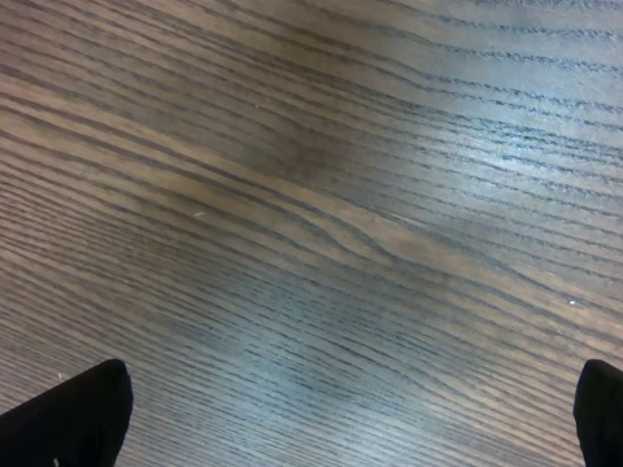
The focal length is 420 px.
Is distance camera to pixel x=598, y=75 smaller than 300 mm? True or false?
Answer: True
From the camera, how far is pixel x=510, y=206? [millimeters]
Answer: It's 151 mm away.
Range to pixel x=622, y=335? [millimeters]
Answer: 155 mm.
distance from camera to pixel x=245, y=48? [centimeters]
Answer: Roughly 15.4 cm.
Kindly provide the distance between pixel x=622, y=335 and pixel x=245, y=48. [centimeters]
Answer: roughly 18.1 cm
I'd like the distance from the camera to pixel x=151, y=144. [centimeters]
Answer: About 16.9 cm.
